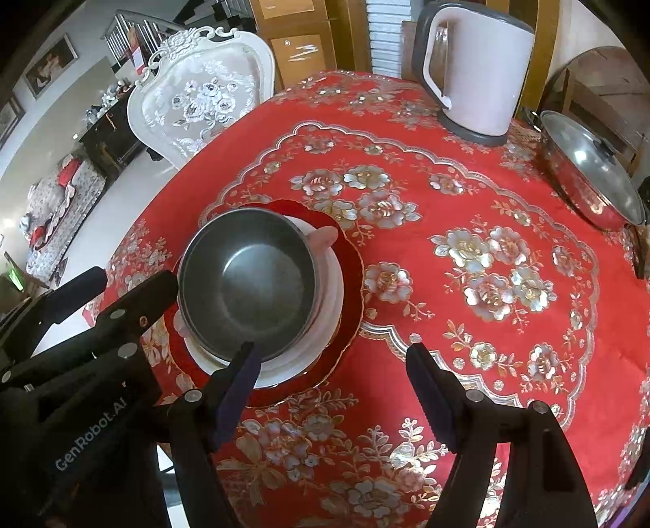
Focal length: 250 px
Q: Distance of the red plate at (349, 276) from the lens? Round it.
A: 20 centimeters
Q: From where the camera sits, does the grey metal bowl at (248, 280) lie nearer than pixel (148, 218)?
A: yes
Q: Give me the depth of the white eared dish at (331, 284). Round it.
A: 19 centimeters
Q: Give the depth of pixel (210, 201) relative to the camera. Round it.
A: 34 centimeters
